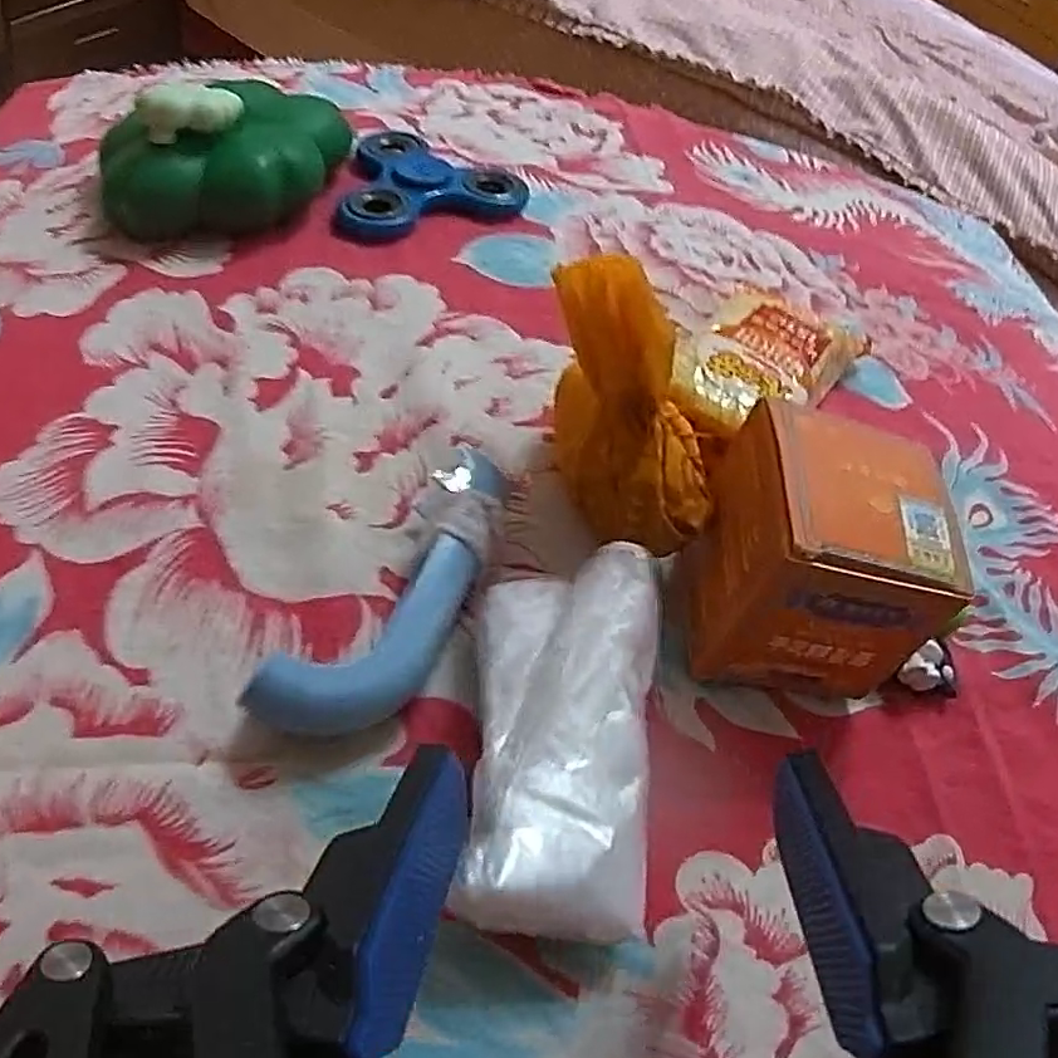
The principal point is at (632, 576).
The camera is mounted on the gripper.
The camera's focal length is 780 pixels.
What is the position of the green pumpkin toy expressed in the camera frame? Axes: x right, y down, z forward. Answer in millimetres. (-127, -130, 197)
